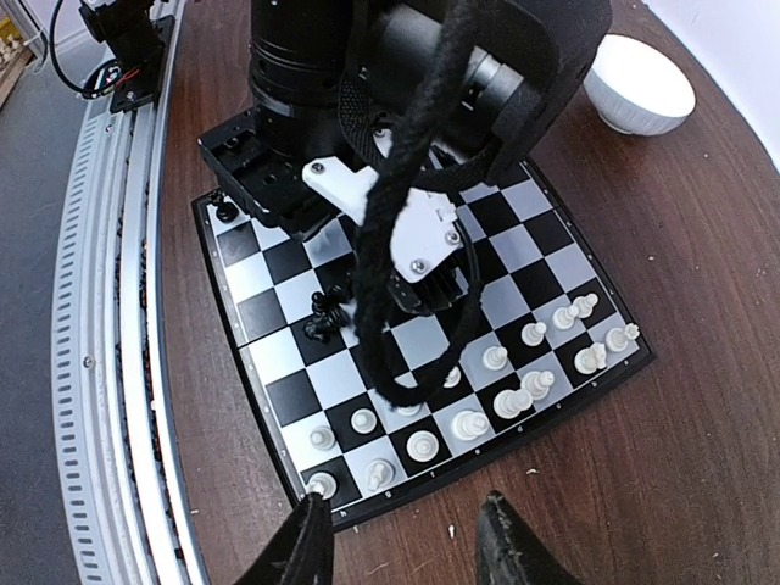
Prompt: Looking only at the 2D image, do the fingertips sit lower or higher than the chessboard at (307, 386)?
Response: Lower

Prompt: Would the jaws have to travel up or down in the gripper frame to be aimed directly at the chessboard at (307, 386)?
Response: Down

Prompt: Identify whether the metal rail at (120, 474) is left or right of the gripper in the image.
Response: Left

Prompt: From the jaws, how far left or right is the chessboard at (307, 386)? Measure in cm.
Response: Left 6.1 centimetres

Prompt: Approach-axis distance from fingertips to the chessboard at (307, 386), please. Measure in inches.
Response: 6.1 inches

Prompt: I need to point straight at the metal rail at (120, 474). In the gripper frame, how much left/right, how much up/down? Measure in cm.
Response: Left 22.2 centimetres and down 15.0 centimetres

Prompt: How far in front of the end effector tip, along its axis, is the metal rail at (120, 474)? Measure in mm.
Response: 112 millimetres

